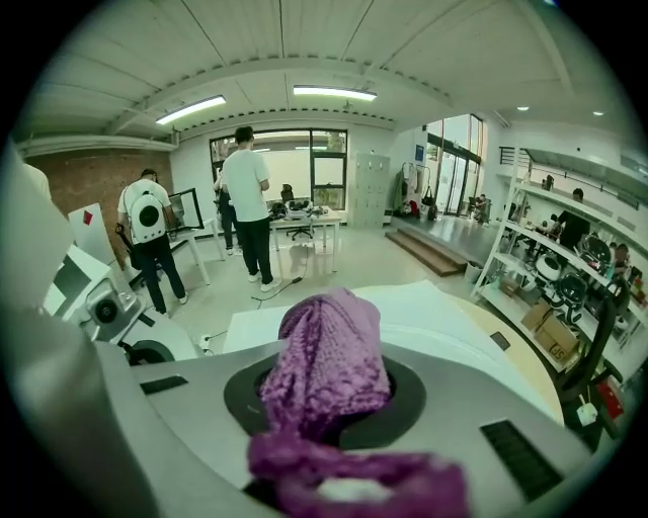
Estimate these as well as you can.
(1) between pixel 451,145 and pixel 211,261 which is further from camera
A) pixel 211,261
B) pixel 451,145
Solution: B
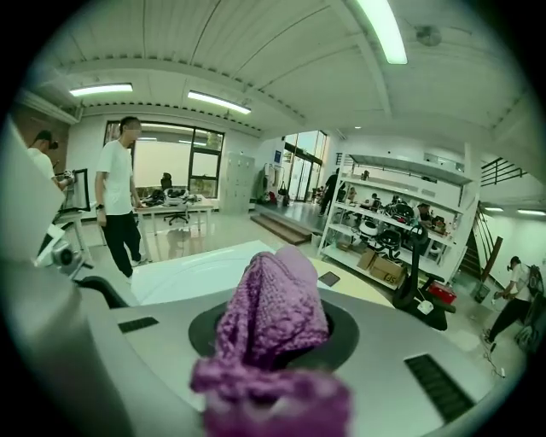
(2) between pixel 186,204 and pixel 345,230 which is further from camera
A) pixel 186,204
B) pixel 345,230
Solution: B
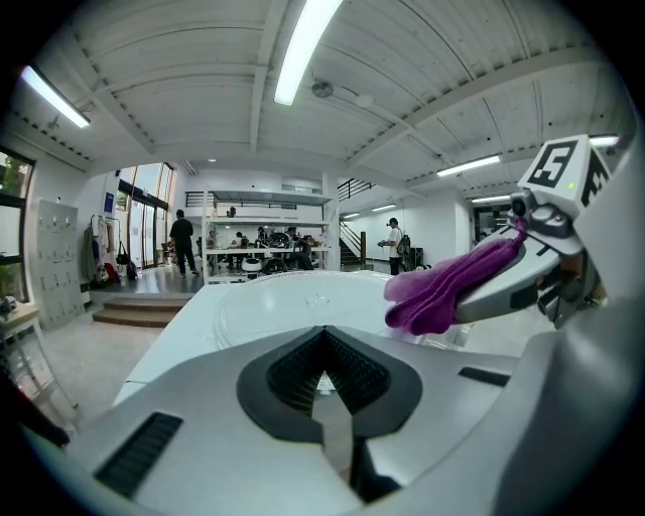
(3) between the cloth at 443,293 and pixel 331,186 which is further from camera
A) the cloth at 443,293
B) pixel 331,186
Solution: B
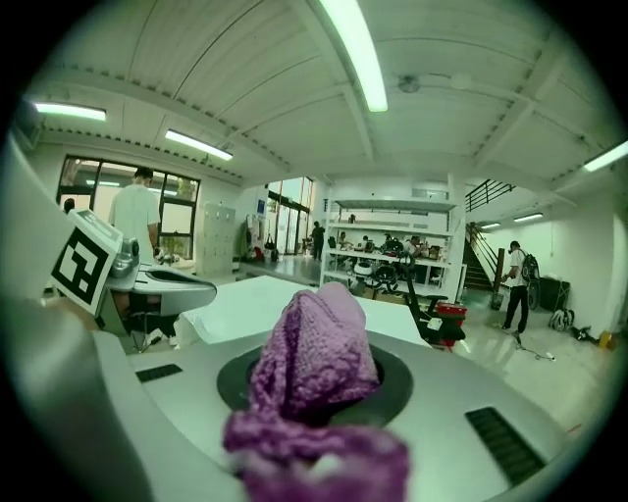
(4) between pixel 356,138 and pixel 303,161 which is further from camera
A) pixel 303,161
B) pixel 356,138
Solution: A
